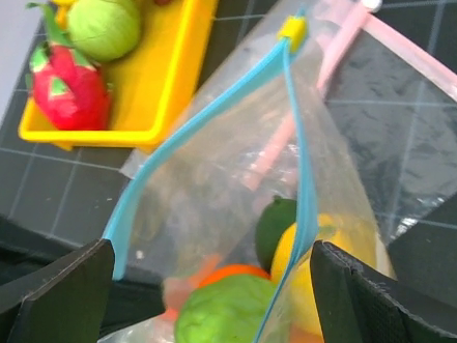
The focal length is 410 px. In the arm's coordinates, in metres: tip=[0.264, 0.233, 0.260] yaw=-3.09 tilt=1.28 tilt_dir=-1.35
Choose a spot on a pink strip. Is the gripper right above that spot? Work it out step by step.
Pink strip: pixel (417, 57)
Where the gripper would land: (353, 313)
Offset right in the image ≈ 0.087 m
Offset up in the image ≈ 0.226 m
Image right, in the arm's axes = (cos(yaw), sin(yaw)) = (cos(-3.09), sin(-3.09)) = (-0.999, -0.052)
Image up, in the arm's axes = (-sin(yaw), cos(yaw)) = (0.052, -0.999)
Move = offset right · image right + offset up · image up = 0.087 · (-0.999, -0.052) + 0.226 · (0.052, -0.999) = (-0.075, -0.230) m
New position = tip + move = (0.264, 0.233) + (-0.075, -0.230) = (0.189, 0.003) m
Length of the move = √((-0.075)² + (-0.230)²) = 0.242 m
Lined up (within 0.02 m)? 0.242 ≥ 0.02, so no
